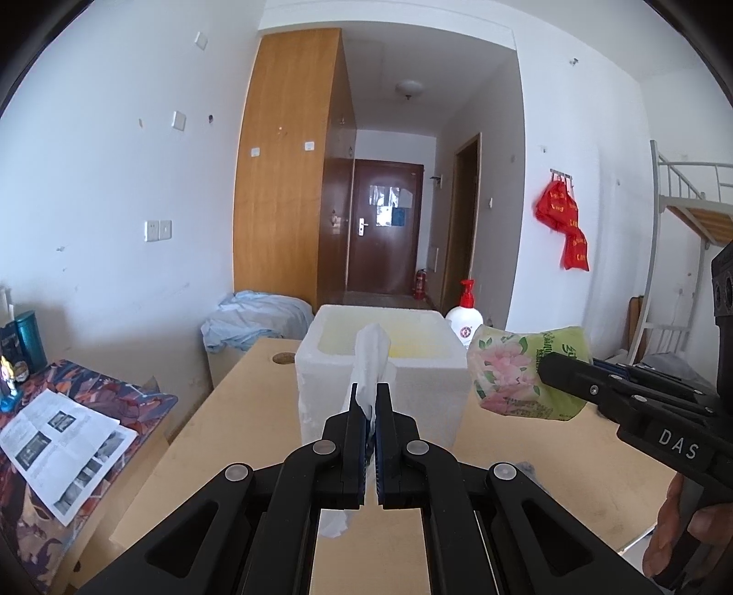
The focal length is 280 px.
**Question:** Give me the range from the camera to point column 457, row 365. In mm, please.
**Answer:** 255

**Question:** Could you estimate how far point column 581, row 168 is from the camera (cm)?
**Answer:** 135.8

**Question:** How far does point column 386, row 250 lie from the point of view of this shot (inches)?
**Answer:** 162.9

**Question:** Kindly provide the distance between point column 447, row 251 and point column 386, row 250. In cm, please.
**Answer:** 123.3

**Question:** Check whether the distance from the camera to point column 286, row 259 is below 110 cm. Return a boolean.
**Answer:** false

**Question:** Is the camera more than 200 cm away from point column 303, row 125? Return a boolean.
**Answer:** false

